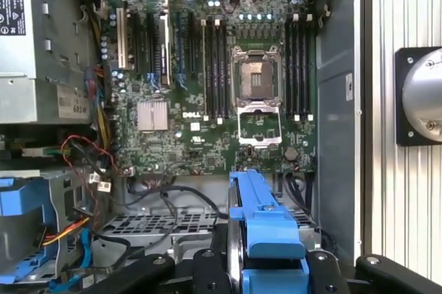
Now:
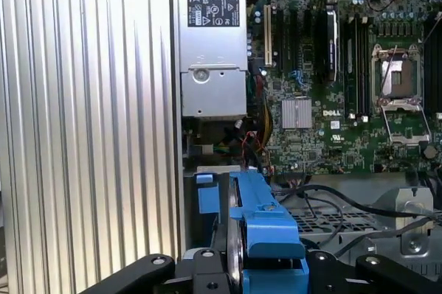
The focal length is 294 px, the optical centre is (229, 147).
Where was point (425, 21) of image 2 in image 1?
[285, 23]
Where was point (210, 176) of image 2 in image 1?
[10, 180]
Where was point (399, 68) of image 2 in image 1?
[259, 70]
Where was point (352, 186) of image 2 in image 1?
[215, 187]
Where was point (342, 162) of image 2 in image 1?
[202, 163]
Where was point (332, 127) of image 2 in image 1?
[192, 128]
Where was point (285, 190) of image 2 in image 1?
[144, 191]
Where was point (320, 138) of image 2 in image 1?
[180, 139]
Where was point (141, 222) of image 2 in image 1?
hidden
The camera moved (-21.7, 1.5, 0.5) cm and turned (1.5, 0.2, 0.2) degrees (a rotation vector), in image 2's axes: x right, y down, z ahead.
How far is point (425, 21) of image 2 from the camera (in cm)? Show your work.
Match in image 1: (285, 23)
Lens distortion: small
Corrected for the turn = (285, 23) rotated by (-1.5, -0.2, -0.2) degrees = (283, 32)
Parallax in x = 283 − 425 = -142 px
Pixels from centre = 283 − 229 = 54 px
Depth = (focal length × move right − pixels from centre × move ahead) ÷ parallax = (294 × (-21.7) − 54 × 0.5) ÷ (-142) = (-6379.8 − 27) ÷ (-142) = -6406.8 ÷ (-142) = 45.1 cm
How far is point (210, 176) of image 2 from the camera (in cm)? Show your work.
Match in image 1: (10, 180)
Lens distortion: small
Corrected for the turn = (10, 180) rotated by (-1.5, -0.2, -0.2) degrees = (8, 189)
Parallax in x = 8 − 210 = -202 px
Pixels from centre = 8 − 229 = -221 px
Depth = (focal length × move right − pixels from centre × move ahead) ÷ parallax = (294 × (-21.7) − (-221) × 0.5) ÷ (-202) = (-6379.8 − (-110.5)) ÷ (-202) = -6269.3 ÷ (-202) = 31.0 cm
